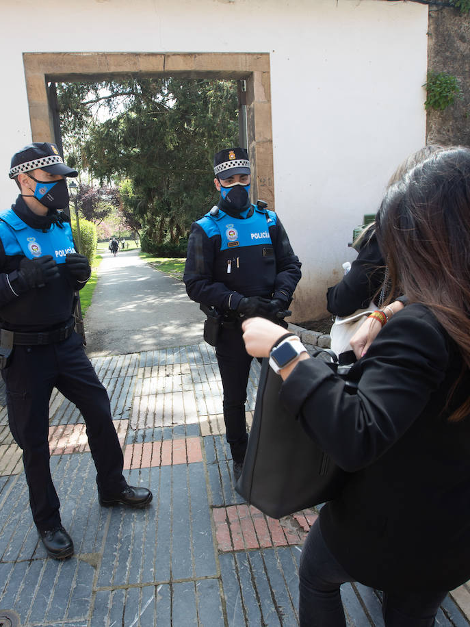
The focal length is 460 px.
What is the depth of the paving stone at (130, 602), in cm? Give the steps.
Endpoints: (93, 607), (170, 603)
Actual size ~ 34.9 cm
Size in the image = sqrt((170 - 93)**2 + (607 - 603)**2) = 77 px
Distance from the camera = focal length * actual size / size in the image = 460 * 34.9 / 77 = 208.5 cm
